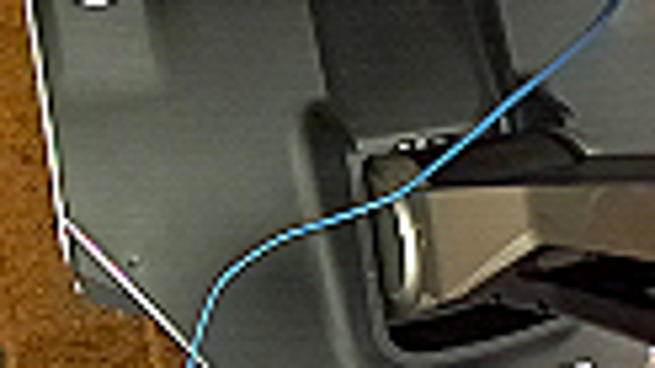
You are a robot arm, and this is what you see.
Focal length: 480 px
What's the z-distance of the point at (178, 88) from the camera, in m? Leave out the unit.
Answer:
0.392
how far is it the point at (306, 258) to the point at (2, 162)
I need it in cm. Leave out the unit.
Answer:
46.7
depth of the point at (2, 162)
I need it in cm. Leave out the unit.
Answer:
60.9
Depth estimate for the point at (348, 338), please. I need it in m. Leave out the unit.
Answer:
0.390
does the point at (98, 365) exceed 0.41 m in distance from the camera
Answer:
yes
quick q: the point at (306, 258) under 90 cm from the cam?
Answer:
yes
